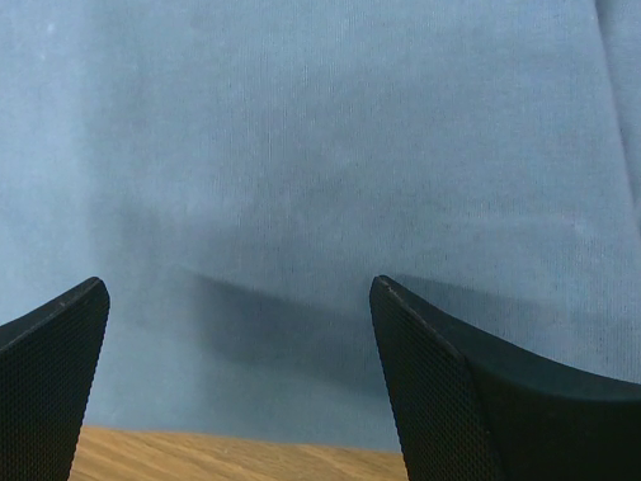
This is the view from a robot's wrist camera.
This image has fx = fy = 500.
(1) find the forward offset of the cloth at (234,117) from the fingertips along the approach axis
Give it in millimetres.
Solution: 50 mm
